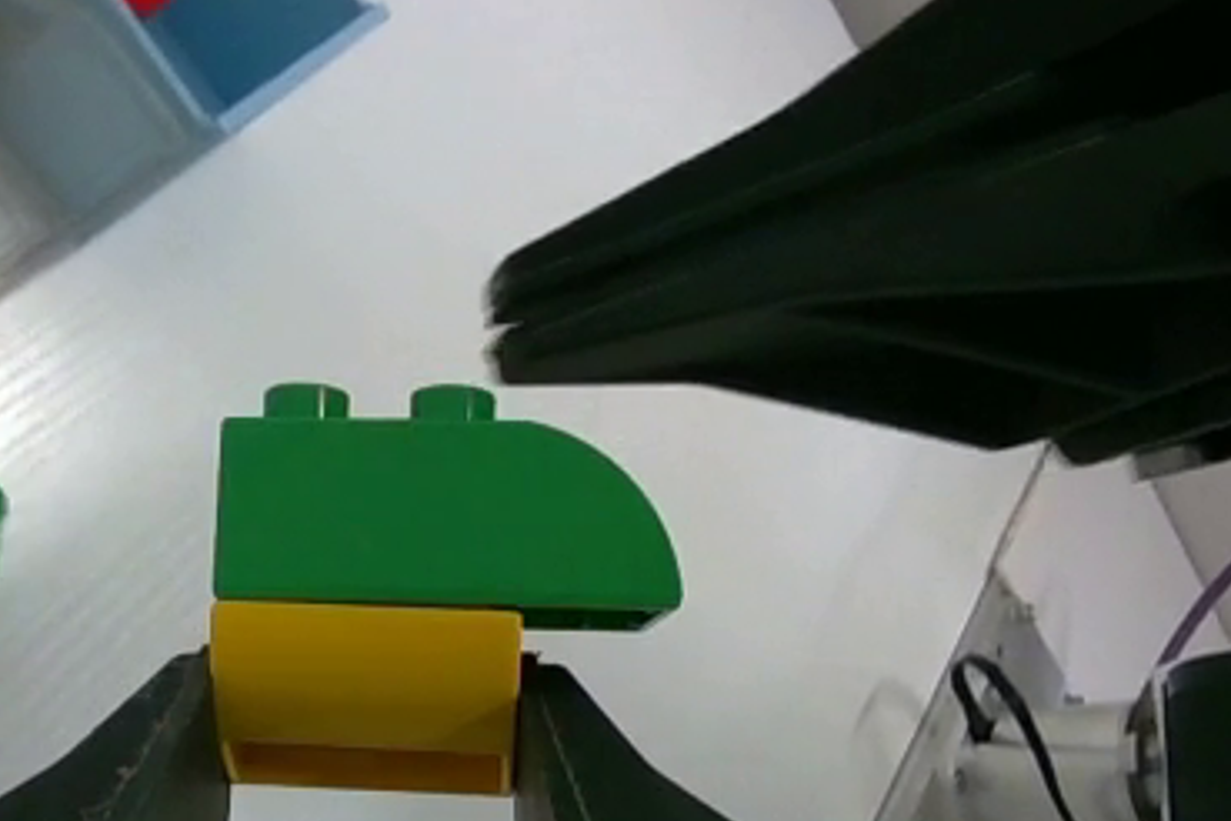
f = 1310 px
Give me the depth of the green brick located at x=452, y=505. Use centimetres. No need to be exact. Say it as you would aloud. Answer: Fourteen centimetres
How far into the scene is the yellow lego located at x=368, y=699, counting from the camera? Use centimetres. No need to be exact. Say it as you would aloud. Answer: Thirteen centimetres
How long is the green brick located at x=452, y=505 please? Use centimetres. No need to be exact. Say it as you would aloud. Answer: Five centimetres
